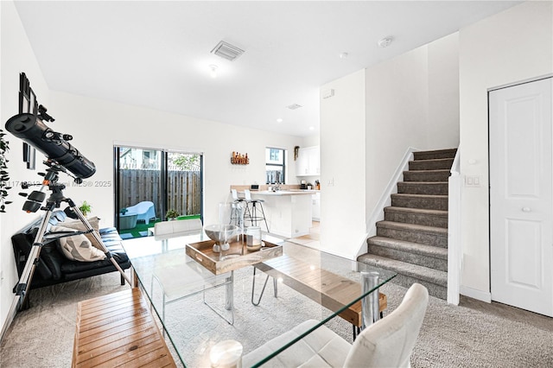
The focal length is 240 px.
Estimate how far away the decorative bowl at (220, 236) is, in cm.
181.8
